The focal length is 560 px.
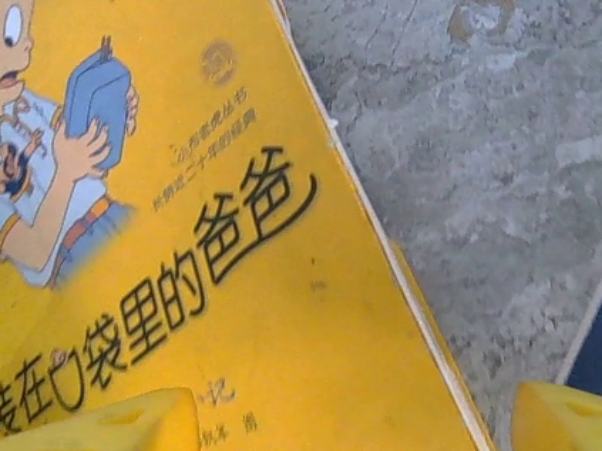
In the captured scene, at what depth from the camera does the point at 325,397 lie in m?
0.11

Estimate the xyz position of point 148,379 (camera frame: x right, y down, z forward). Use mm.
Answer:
(-36, 37, 138)

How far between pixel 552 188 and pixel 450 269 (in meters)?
0.03

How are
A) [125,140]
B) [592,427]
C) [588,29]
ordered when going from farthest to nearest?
[125,140]
[588,29]
[592,427]

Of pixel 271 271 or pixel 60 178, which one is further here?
pixel 60 178

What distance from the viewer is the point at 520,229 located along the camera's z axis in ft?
0.37

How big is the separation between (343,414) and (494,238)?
4.8 centimetres

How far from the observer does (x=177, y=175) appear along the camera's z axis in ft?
0.43

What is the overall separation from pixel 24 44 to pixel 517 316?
5.57 inches

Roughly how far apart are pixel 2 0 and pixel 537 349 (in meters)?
0.16

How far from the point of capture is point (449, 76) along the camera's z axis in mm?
118

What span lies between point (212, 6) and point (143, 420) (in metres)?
0.09

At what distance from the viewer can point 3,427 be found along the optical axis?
0.16 metres

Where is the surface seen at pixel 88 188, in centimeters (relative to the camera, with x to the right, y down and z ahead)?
(-5.3, -0.9, 14.3)

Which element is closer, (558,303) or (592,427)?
(592,427)

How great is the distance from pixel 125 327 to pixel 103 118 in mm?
52

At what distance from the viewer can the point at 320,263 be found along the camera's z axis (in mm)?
113

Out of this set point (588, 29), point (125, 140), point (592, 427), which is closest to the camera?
point (592, 427)

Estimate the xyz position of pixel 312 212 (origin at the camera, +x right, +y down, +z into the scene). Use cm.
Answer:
(0.2, -0.3, 11.3)

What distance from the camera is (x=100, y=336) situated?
0.14 metres

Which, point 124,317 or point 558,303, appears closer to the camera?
point 558,303

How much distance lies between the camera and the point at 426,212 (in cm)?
12.2

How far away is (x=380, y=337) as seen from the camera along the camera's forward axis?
107 millimetres
